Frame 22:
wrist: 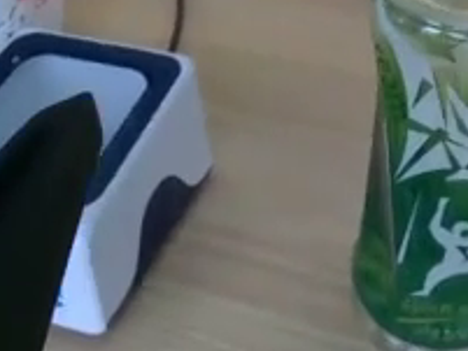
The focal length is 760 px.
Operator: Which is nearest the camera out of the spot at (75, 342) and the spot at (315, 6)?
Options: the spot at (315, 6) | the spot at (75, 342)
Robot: the spot at (75, 342)
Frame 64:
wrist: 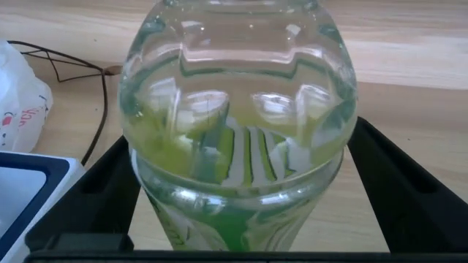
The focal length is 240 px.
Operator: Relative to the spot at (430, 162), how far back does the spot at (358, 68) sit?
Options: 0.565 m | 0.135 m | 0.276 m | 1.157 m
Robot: 0.135 m
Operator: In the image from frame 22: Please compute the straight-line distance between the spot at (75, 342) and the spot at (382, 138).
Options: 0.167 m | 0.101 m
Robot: 0.167 m
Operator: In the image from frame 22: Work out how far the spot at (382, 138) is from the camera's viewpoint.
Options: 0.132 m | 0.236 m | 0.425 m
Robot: 0.236 m
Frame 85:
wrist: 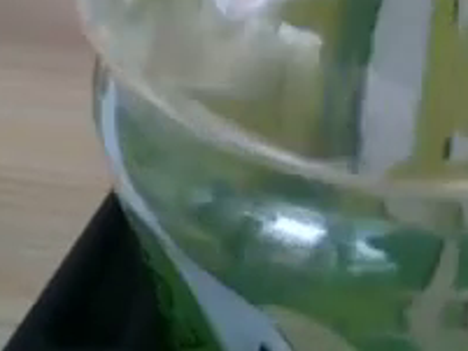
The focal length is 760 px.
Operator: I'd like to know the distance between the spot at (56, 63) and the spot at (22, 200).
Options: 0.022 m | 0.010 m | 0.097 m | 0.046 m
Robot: 0.097 m
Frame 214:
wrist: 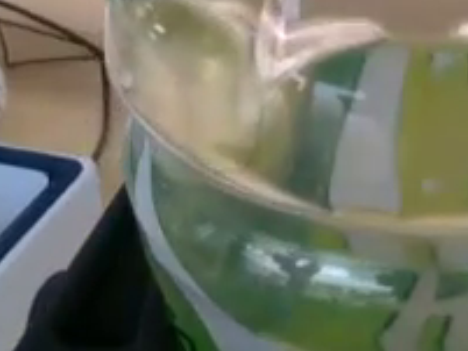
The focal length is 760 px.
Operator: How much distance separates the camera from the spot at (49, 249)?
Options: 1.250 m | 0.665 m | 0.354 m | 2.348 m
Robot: 0.354 m
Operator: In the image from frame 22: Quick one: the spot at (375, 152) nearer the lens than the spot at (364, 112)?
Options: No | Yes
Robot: Yes
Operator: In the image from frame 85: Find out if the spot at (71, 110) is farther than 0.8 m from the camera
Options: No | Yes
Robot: No
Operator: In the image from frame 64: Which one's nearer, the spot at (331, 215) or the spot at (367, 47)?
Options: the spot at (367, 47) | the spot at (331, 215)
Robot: the spot at (331, 215)
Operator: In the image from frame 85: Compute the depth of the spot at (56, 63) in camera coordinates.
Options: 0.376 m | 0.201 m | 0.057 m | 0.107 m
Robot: 0.376 m
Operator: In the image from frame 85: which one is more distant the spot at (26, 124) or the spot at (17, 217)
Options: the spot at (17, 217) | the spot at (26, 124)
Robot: the spot at (26, 124)
